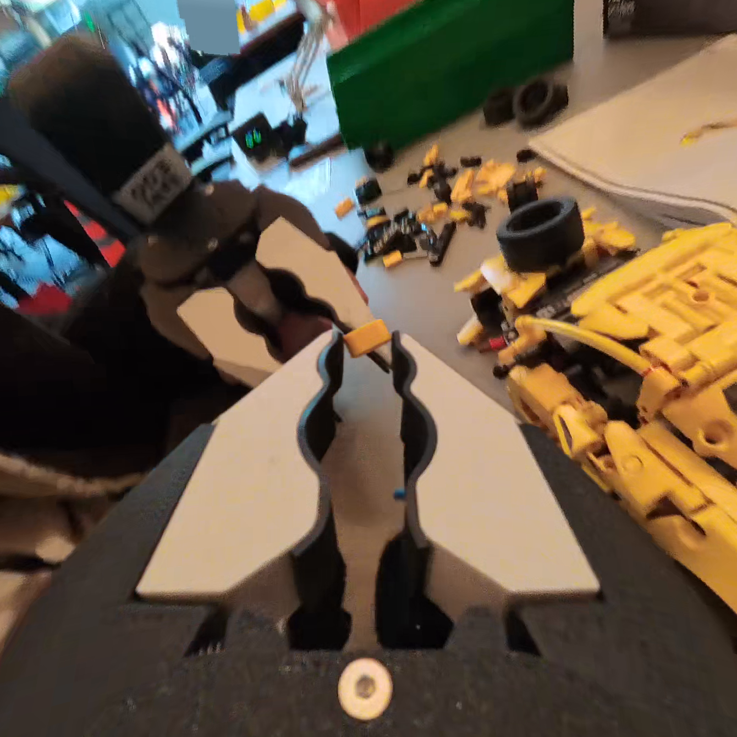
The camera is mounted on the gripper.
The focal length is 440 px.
What's the distance from my viewpoint to pixel (47, 156) (inches)? Just the number.
39.4
How far apart are pixel (43, 227) and the green bin at (451, 55) in real space, point to point (inches)? Just the number.
127.9
How far from the camera would you say the green bin at (451, 55) is (inches)? Just the number.
20.0
